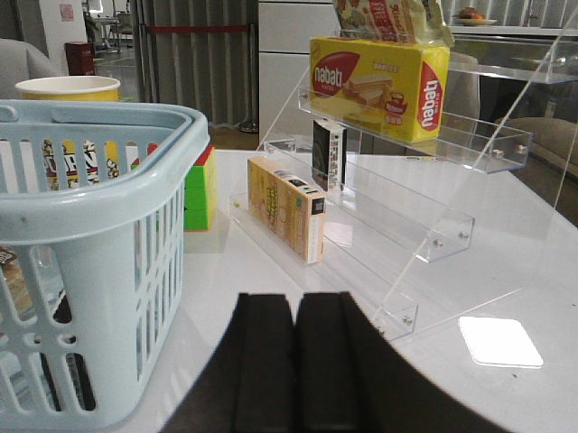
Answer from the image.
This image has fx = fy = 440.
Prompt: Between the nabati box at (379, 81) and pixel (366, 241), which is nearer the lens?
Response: The nabati box at (379, 81).

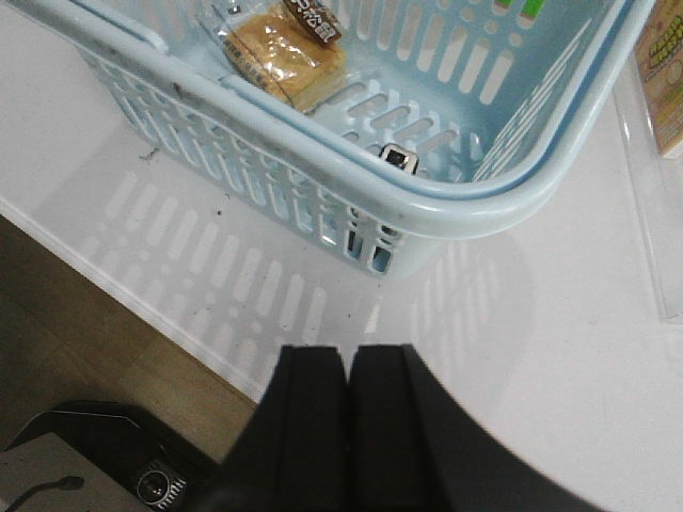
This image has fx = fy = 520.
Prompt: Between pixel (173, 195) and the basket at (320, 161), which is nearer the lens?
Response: The basket at (320, 161).

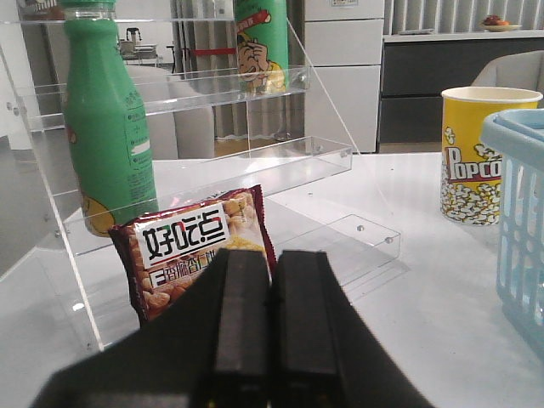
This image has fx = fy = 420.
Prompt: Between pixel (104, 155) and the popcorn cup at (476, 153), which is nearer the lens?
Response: Pixel (104, 155).

